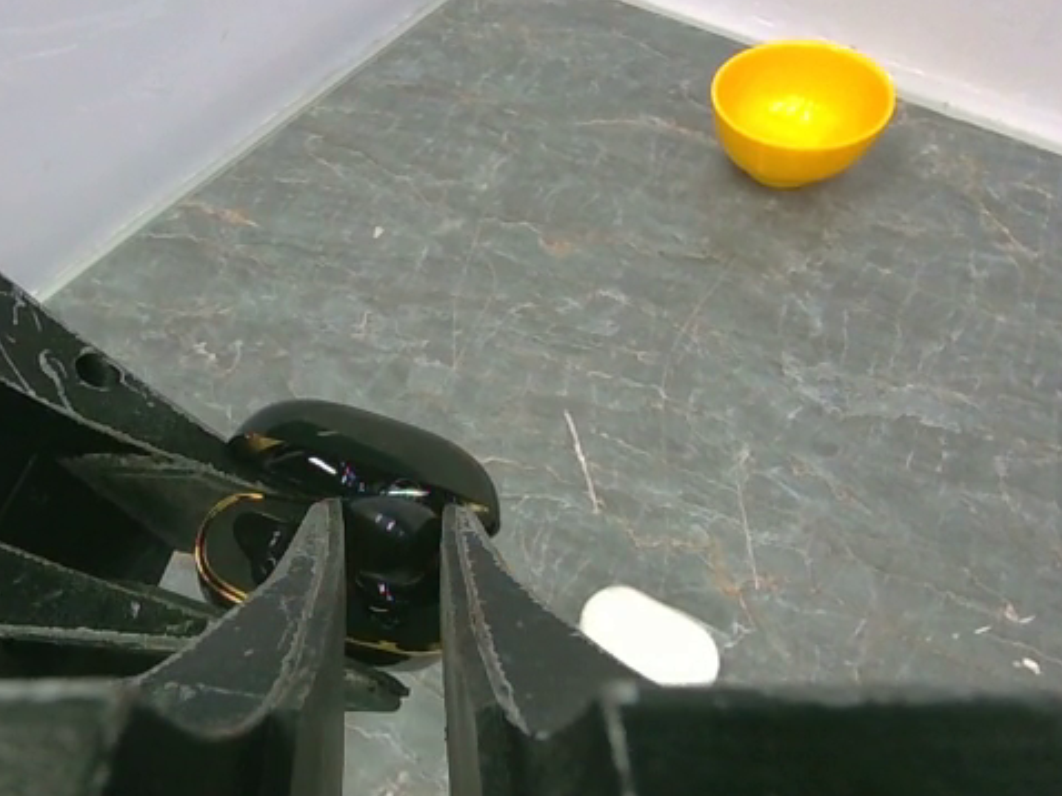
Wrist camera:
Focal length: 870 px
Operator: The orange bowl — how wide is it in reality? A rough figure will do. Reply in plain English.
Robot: The span of the orange bowl from edge to edge is 11 cm.
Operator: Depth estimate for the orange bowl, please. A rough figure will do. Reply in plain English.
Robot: The z-distance from the camera to the orange bowl is 59 cm.
